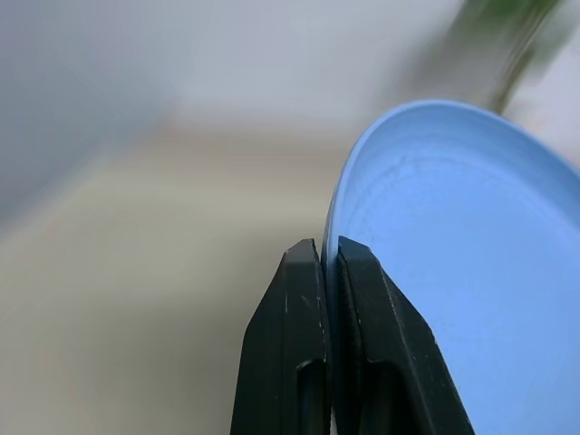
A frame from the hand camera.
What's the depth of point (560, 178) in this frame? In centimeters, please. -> 18.3 centimeters
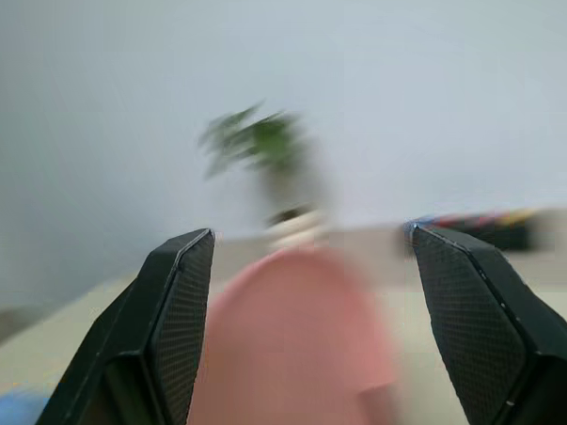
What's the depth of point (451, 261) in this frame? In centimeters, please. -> 8.1 centimeters
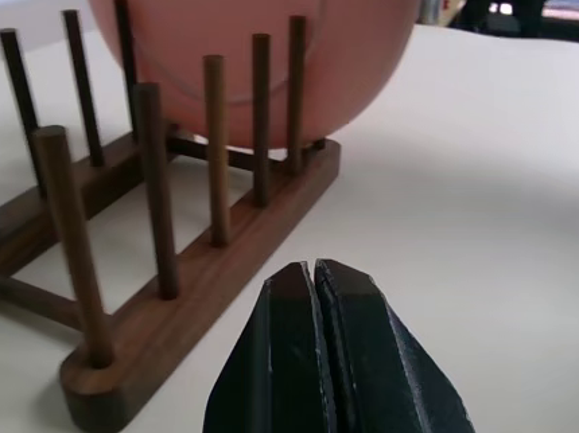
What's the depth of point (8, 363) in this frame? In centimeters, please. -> 18.9 centimeters
